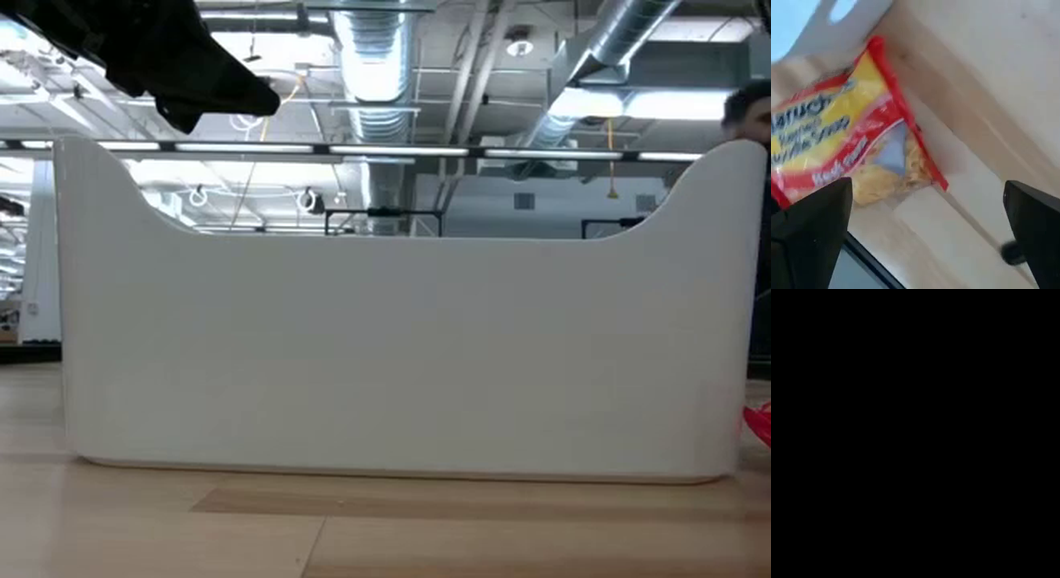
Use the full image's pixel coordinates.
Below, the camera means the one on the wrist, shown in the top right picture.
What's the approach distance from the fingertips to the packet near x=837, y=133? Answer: 7.2 centimetres
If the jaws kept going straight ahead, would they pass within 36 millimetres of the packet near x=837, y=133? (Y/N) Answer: N
